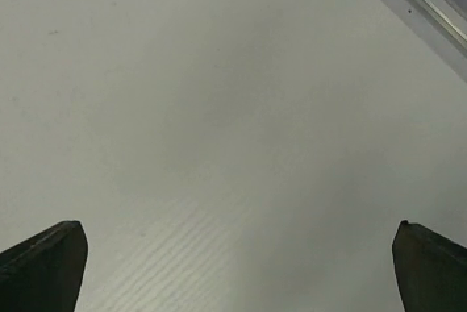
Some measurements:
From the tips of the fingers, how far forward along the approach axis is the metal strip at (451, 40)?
Approximately 21.0 centimetres.
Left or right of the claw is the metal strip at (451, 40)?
Right.
